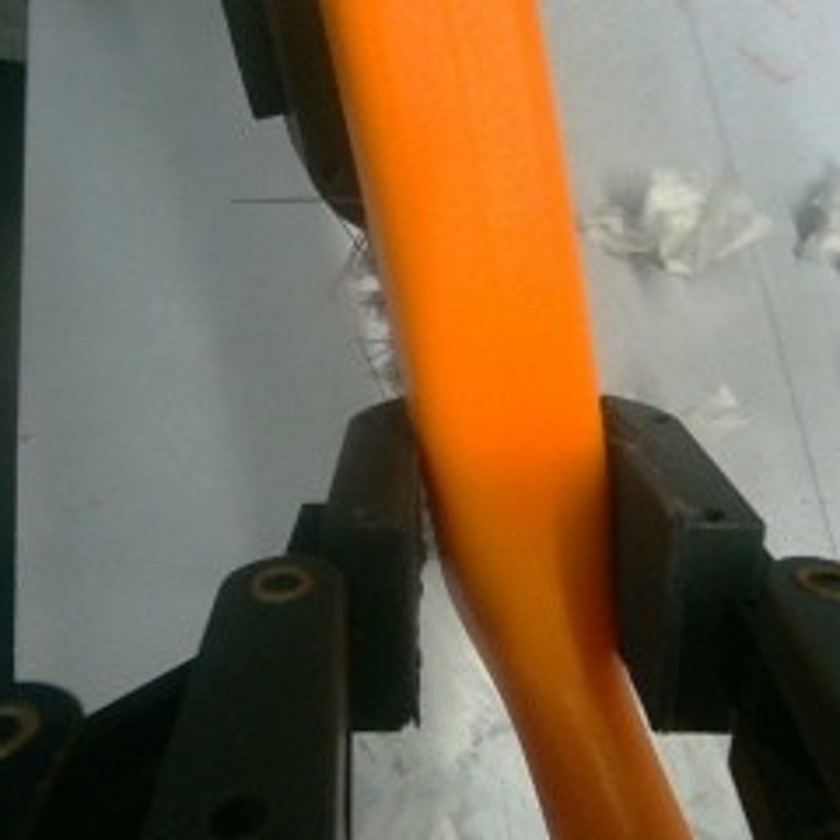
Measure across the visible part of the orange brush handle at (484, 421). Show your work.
Real span ≈ 2.1 cm
Opposite edges: (417, 436), (595, 399)
Span in the image = √((595 − 417)² + (436 − 399)²) = 182 px
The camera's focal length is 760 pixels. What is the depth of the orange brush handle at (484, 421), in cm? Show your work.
Distance from the camera = focal length × real span / span in the image = 760 × 2.1 / 182 = 8.8 cm
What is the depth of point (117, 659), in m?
0.176
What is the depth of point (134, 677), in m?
0.175
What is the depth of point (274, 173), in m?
0.212
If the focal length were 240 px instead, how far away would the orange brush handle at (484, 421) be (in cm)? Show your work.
Distance from the camera = focal length × real span / span in the image = 240 × 2.1 / 182 = 2.8 cm
